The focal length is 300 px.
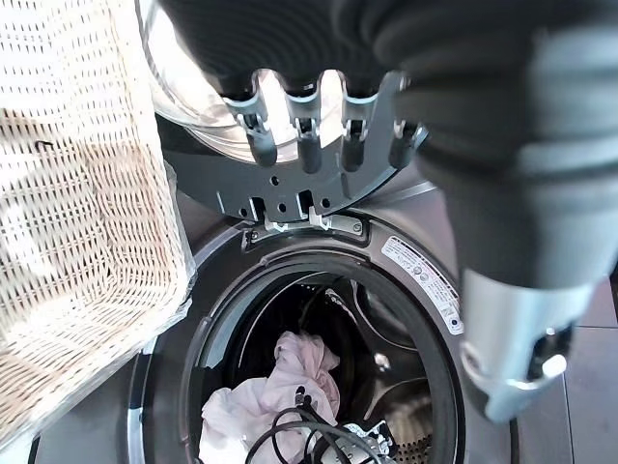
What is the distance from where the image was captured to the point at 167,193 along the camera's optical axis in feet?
0.919

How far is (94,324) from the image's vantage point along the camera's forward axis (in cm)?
28.0

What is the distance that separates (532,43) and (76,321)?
0.360 meters

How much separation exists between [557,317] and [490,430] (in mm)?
261

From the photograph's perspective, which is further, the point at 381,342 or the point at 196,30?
the point at 381,342

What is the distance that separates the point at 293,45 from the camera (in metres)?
0.069

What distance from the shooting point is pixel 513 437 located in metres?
0.249

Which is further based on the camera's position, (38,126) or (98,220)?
(98,220)

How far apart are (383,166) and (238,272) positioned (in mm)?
248

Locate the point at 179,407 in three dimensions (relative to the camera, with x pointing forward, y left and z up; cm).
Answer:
(41.2, 18.6, -22.1)

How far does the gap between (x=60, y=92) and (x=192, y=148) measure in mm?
133

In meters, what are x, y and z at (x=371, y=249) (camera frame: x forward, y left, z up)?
(0.360, -0.067, -0.005)

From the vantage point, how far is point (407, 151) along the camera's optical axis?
0.140m

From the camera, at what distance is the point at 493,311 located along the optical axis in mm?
72

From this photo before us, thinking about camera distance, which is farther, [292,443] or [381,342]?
[381,342]

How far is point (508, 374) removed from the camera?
3.15 inches

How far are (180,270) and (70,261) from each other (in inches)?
3.55

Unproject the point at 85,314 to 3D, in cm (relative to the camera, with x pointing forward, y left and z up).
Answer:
(28.8, 21.9, -6.6)

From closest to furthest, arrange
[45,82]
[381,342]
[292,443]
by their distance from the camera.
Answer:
[45,82]
[292,443]
[381,342]

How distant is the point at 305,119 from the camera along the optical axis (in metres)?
0.130

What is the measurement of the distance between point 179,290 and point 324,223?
182 mm

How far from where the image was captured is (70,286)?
276mm

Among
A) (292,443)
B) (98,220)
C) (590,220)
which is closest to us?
(590,220)
